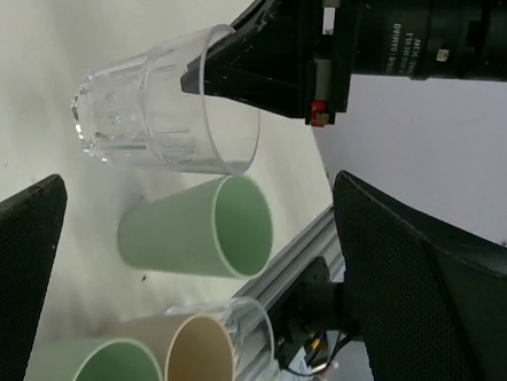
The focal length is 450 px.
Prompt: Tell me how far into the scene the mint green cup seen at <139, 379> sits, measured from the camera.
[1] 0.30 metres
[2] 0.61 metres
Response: 1

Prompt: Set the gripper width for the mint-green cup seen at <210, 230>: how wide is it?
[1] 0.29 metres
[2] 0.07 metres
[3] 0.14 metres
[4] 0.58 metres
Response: 2

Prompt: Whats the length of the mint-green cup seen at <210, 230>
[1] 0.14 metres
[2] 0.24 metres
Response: 1

